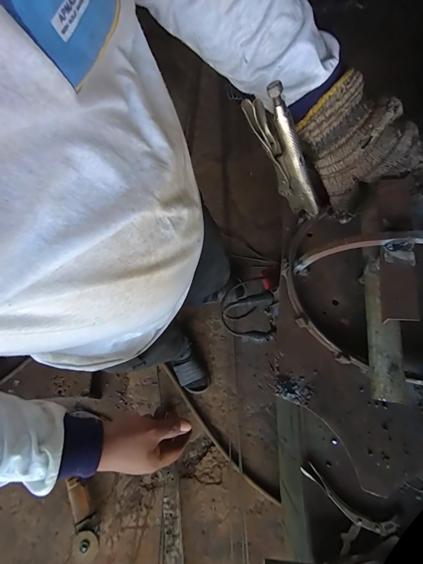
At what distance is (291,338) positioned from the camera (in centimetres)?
36.0

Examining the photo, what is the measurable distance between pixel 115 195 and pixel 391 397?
31.6cm

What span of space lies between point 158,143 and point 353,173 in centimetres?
21.7

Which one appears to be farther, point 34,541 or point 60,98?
point 34,541

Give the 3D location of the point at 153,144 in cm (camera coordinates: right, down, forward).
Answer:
(-4.7, -11.1, 23.8)

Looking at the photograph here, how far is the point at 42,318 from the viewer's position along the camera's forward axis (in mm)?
240

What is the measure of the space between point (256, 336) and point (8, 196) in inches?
29.42

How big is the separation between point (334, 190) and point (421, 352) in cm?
21.8

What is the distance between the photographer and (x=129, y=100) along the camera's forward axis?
0.227 meters

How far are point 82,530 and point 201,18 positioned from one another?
1251 millimetres

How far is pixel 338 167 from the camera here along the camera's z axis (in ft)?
1.056

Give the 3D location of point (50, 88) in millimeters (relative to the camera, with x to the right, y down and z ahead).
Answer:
(-85, -102, 155)

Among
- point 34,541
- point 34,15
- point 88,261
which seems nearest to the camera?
point 34,15

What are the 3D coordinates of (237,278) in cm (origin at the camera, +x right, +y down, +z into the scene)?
(10.2, -1.4, 118.0)

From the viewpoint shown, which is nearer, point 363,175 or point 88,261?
point 88,261

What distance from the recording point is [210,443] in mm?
1054

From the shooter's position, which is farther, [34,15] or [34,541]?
[34,541]

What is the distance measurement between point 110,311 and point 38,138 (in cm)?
14.0

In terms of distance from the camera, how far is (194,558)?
944mm

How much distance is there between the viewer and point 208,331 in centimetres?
118.2

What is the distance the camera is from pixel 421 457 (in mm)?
312

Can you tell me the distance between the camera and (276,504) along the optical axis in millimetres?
978

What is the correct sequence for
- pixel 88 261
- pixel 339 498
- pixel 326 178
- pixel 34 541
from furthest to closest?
pixel 34 541 → pixel 339 498 → pixel 326 178 → pixel 88 261
